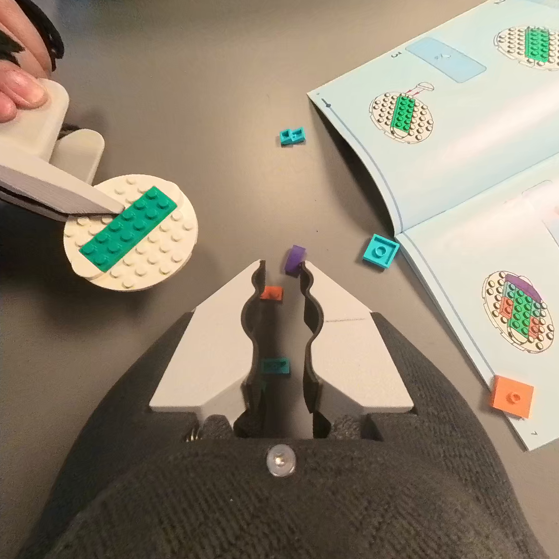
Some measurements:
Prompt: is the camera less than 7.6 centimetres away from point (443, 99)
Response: nope

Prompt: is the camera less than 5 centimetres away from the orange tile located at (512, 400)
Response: nope

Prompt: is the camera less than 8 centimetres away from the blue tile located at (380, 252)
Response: nope

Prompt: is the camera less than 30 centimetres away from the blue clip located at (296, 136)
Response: yep

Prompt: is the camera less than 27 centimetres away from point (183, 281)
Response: yep

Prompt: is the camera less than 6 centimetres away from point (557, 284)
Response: nope

